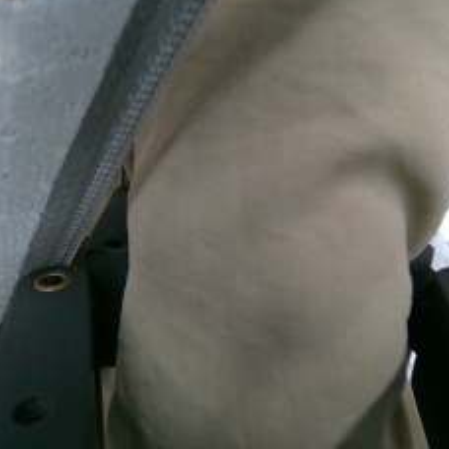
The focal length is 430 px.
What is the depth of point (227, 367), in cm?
6.3
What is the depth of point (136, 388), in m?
0.067
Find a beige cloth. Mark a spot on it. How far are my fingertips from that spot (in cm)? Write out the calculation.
Where the fingertips would meet: at (250, 220), depth ≈ 11.2 cm
Beige cloth: at (312, 117), depth ≈ 6.5 cm
Forward = object depth − fingertip depth = 6.5 − 11.2 = -4.7 cm
Right of the fingertips ≈ 0.5 cm
Down from the fingertips ≈ -1.7 cm
Distance = √(forward² + right² + down²) = √((-4.7)² + 0.5² + (-1.7)²) = 5.0 cm
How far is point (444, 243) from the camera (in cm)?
16.9
